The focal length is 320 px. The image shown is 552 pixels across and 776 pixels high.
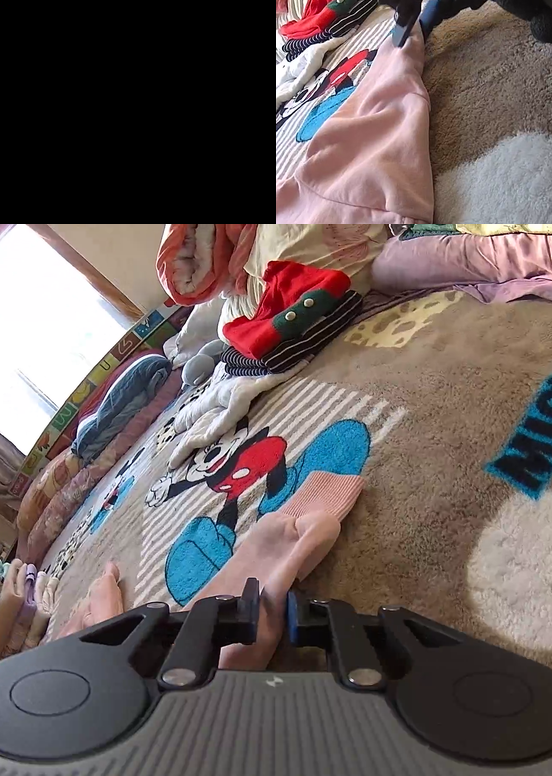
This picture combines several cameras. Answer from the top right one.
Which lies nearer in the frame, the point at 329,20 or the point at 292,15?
the point at 329,20

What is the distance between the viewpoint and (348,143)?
21.7 cm

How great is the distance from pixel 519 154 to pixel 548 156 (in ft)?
0.05

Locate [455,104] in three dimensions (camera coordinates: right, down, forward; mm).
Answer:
(27, -6, 211)

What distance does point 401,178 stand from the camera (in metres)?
0.17

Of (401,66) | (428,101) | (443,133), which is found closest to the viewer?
(443,133)

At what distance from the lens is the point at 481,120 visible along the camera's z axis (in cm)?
18.3

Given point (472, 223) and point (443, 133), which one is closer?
point (472, 223)

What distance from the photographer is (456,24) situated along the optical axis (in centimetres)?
30.5

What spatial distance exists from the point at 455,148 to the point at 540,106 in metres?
0.05

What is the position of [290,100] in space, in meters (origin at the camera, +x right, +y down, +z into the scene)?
(-0.219, -0.026, 0.534)

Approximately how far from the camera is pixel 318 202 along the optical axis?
0.20m

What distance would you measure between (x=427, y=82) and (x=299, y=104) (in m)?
0.30

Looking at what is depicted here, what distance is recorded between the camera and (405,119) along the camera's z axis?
21.0cm

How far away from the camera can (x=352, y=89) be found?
357mm

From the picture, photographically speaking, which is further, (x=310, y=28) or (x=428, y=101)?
(x=310, y=28)

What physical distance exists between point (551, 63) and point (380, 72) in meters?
0.14

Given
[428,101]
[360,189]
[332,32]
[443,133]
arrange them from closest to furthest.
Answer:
1. [360,189]
2. [443,133]
3. [428,101]
4. [332,32]

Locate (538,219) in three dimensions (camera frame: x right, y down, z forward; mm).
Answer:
(53, 44, 121)

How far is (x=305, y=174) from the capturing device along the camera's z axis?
220 millimetres

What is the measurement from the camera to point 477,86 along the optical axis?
8.24 inches

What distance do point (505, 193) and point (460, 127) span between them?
6.1 cm

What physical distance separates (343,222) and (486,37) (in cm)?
17.6
